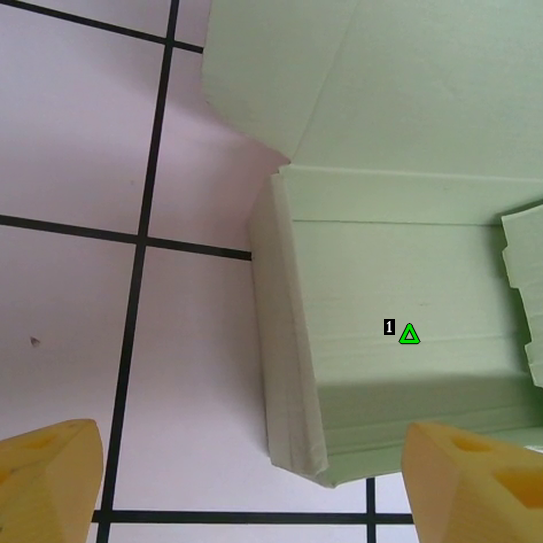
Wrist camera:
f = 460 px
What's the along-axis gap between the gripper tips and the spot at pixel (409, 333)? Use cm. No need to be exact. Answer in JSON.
{"result_cm": 10}
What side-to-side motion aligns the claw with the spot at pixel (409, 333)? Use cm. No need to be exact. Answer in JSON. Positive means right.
{"right_cm": 7}
